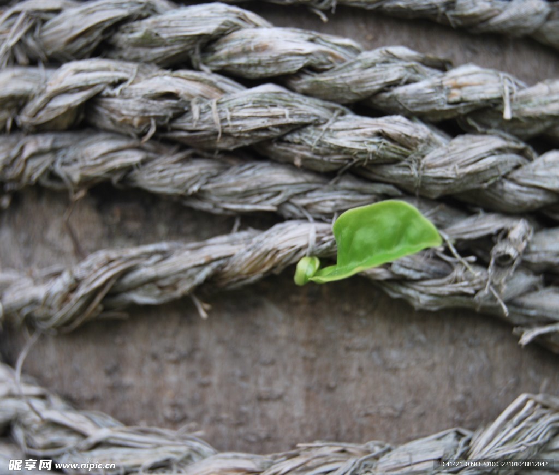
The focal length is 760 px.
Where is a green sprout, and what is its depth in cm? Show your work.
Pixel: (371, 240)
Edge pixels: (295, 274), (424, 217)
Span in pixels = sqrt((424 - 295)**2 + (274 - 217)**2) = 141 px
Actual span ~ 3.0 cm
Depth = focal length * actual span / span in pixels = 760 * 3.0 / 141 = 16.2 cm
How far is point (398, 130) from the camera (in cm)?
20.7
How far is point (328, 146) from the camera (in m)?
0.212
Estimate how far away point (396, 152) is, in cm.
21.0
